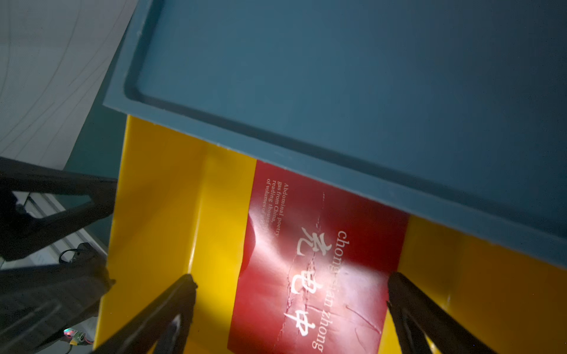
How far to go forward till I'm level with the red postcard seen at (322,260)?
1.3 in
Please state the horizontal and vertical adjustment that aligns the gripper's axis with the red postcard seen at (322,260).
right: 0.9 in and down: 0.8 in
